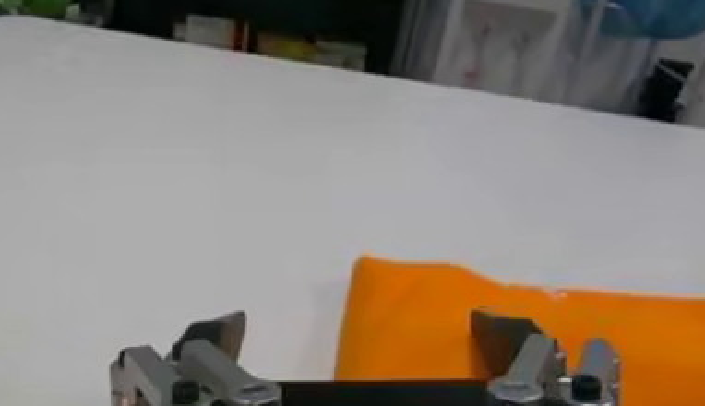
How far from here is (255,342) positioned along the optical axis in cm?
26.5

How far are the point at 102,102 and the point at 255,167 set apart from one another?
0.149m

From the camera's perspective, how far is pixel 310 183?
408 mm

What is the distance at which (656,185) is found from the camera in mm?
515

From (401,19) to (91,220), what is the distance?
5.137ft

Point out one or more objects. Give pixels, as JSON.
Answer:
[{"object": "orange T-shirt", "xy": [702, 390]}]

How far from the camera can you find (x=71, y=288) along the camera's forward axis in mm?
273

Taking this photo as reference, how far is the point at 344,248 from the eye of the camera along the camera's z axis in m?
0.344

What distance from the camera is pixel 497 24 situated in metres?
1.495

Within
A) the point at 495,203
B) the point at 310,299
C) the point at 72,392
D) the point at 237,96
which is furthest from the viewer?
the point at 237,96

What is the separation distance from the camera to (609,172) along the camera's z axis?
523 mm

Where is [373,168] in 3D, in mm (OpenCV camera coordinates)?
(15, -25, 446)

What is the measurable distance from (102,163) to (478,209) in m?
0.250

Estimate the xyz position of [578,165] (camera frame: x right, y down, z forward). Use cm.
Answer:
(19.5, -3.3, 52.8)

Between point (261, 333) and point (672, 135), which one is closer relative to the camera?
point (261, 333)

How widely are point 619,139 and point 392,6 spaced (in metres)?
1.293

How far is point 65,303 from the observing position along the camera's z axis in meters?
0.264

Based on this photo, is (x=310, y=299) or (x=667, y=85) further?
(x=667, y=85)
